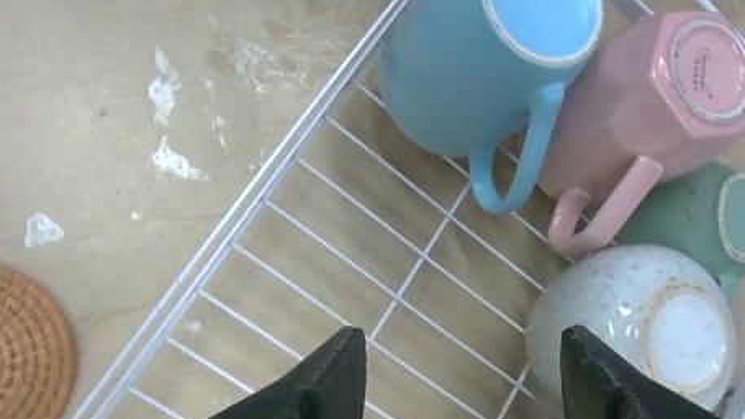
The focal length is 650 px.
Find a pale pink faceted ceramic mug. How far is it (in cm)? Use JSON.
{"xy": [659, 103], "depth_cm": 27.6}
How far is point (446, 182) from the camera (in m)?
0.40
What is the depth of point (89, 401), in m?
0.31
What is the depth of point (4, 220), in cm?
30.7
